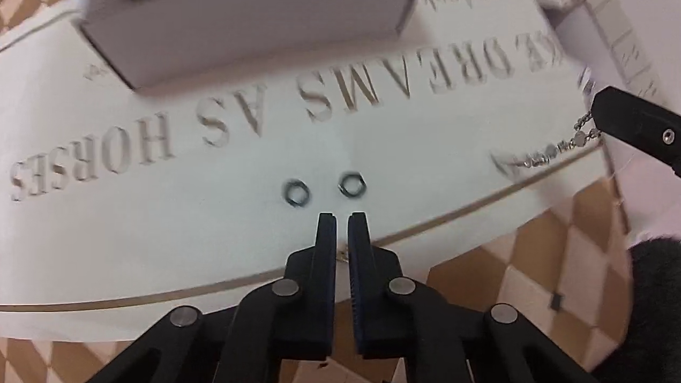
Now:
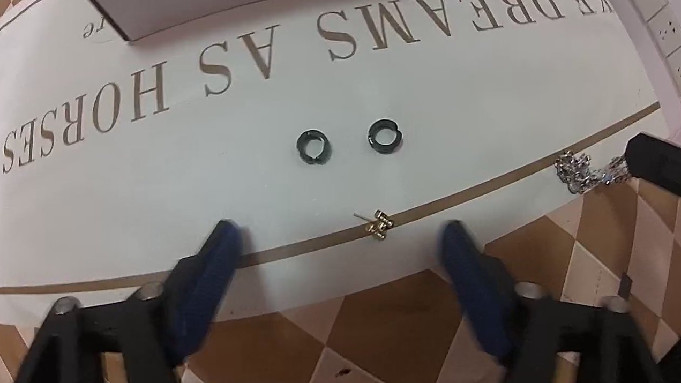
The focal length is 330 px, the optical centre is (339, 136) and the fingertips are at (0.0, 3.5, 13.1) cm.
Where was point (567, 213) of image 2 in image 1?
[501, 244]
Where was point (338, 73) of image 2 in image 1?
[315, 131]
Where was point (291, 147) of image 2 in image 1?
[277, 193]
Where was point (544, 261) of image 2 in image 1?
[482, 283]
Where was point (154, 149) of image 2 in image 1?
[162, 191]
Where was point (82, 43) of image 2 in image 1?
[85, 84]
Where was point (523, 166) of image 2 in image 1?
[462, 207]
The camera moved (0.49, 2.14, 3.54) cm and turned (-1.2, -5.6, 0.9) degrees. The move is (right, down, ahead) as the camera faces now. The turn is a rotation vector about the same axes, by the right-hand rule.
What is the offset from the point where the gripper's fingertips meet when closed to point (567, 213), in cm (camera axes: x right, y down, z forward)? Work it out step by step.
In image 1: (501, 244)
Lens distortion: noticeable, but triangulation still works here
Corrected for the turn = (501, 244) rotated by (1.2, 5.6, -0.9) degrees = (544, 239)
Shift in y = 239 - 213 = 26 px
Pixels from centre = 239 - 136 = 103 px
Depth = (focal length * move down - pixels from centre * move ahead) / shift = (330 * 2.14 - 103 * 3.54) / 26 = (706.2 - 364.62) / 26 = 341.58 / 26 = 13.1 cm
Right of the camera ≈ 11.3 cm
Down from the camera ≈ 3.8 cm
From the fingertips = (right, down, depth) - fingertips = (11.3, 3.8, 13.1) - (0.0, 3.5, 13.1) = (11.3, 0.3, 0.0) cm
Between the fingers? no
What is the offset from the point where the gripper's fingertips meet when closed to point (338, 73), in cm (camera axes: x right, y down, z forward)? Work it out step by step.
In image 1: (315, 131)
Lens distortion: small
Corrected for the turn = (315, 131) rotated by (1.2, 5.6, -0.9) degrees = (347, 124)
Shift in y = 124 - 73 = 51 px
Pixels from centre = 124 - 136 = -12 px
Depth = (focal length * move down - pixels from centre * move ahead) / shift = (330 * 2.14 - (-12) * 3.54) / 51 = (706.2 - (-42.48)) / 51 = 748.68 / 51 = 14.7 cm
Right of the camera = (x - centre x) * depth / focal length = (338 - 339) * 14.7 / 330 = 0.0 cm
Down from the camera = (y - centre y) * depth / focal length = (73 - 136) * 14.7 / 330 = -2.8 cm
From the fingertips = (right, down, depth) - fingertips = (0.0, -2.8, 14.7) - (0.0, 3.5, 13.1) = (0.0, -6.3, 1.6) cm
Between the fingers? no
